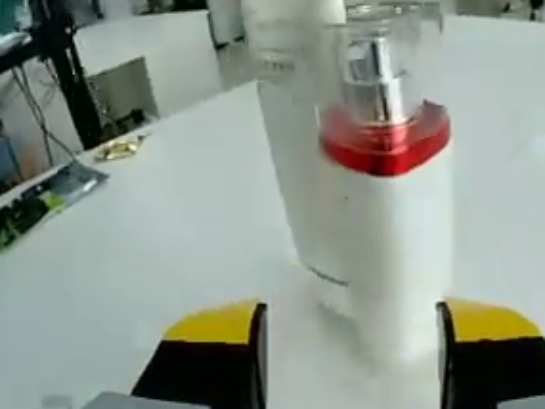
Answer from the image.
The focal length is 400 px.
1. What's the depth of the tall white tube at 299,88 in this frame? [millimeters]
151 millimeters or so.
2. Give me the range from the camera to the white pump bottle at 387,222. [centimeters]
That's 13.0 centimeters.
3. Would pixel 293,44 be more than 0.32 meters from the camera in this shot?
No
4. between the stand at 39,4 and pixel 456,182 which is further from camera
The stand at 39,4 is the farther one.
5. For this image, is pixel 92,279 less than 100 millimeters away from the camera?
No
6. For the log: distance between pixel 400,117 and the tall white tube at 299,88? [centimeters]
It's about 4.9 centimeters.
